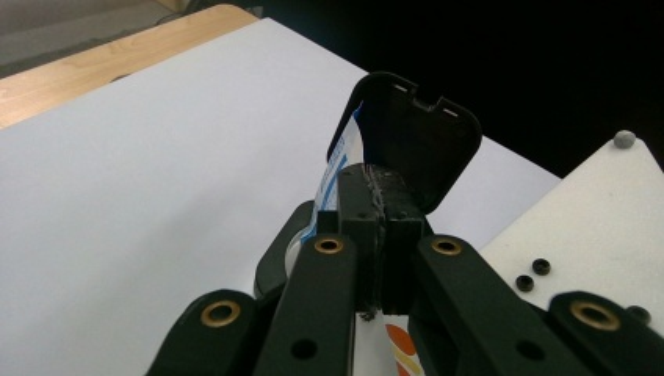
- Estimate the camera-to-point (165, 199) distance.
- 27.8cm
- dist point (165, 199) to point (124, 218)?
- 3.2cm
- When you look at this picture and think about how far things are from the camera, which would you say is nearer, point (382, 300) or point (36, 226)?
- point (382, 300)
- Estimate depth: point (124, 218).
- 25.9cm
